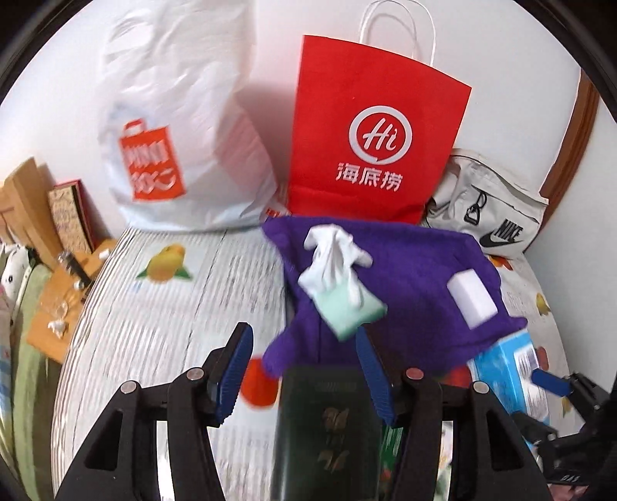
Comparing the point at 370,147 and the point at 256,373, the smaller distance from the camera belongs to the point at 256,373.
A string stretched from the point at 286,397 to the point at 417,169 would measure thirty-three centimetres.
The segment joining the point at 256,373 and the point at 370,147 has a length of thirty centimetres.
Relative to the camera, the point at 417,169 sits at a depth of twenty-nine centimetres.
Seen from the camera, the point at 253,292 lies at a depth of twenty-eight centimetres.
